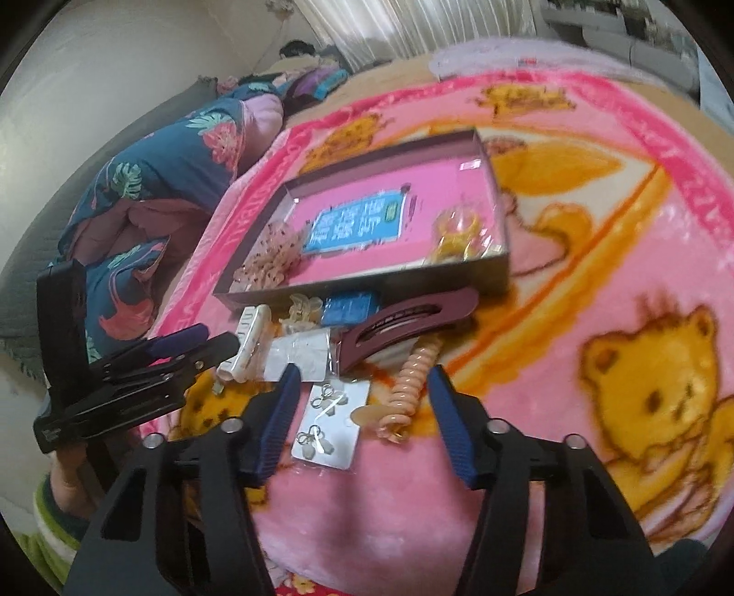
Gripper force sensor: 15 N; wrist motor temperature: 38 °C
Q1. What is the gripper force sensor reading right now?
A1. The gripper force sensor reads 15 N.

Q2. Depth of point x=538, y=200 from the viewer?
A2. 8.8 inches.

Q3. Depth of the earring card located at x=328, y=433 from the viewer?
A3. 6.5 inches.

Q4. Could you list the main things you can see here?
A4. An open box, a scrunchie, a dark hair clip, a card of earrings, a coiled hair tie, small packets and a bear-patterned blanket

Q5. Distance of point x=339, y=86 from the lens?
A5. 45.6 inches.

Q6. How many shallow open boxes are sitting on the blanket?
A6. Just one

Q7. Point x=202, y=288 further away than point x=397, y=271? Return a boolean.
A7. True

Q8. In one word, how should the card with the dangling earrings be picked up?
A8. Gently

